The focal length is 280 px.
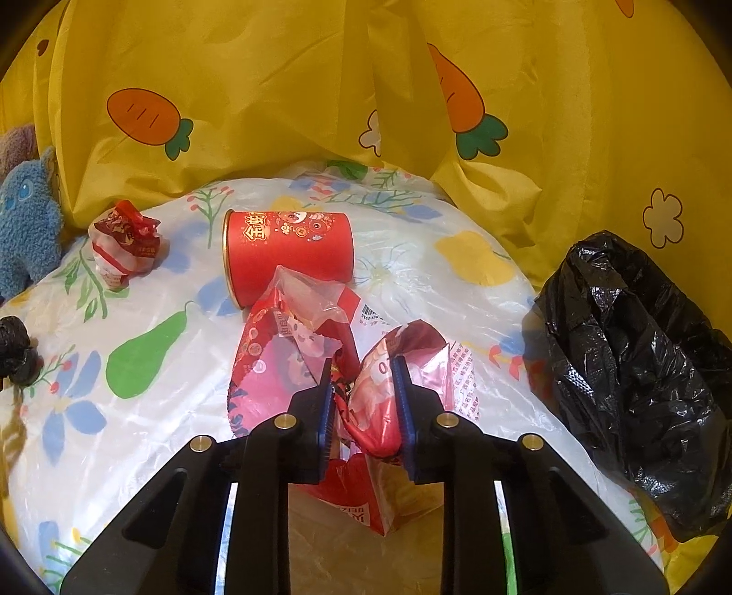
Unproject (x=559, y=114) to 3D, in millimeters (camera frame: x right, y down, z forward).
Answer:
(219, -208, 208)

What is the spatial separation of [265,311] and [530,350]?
177mm

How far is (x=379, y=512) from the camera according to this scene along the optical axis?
0.09m

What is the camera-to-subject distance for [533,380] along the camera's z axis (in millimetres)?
157

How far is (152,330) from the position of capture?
0.570ft

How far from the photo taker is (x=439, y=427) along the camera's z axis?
7.1cm

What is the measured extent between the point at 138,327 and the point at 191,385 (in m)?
0.09

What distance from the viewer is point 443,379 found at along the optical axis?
103 mm

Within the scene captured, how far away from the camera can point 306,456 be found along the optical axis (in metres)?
0.07

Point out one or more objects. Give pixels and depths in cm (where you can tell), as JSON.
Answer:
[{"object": "floral sheet", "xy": [151, 434], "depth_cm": 11.6}, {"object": "red snack wrapper", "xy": [293, 366], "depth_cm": 12.3}, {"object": "open black trash bag", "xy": [641, 366]}, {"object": "red canister", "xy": [287, 256], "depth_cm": 16.2}, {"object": "crumpled red-and-white wrapper", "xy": [125, 249], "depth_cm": 19.0}]

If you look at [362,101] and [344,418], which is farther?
[362,101]

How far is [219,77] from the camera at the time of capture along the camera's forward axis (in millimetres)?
215

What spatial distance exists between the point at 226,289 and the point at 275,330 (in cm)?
10.6

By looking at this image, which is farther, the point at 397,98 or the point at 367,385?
the point at 397,98

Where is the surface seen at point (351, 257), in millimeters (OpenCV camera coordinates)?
(-8, -27, 182)

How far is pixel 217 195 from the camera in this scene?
29.0 centimetres

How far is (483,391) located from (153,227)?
0.32m

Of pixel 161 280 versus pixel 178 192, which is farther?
pixel 178 192
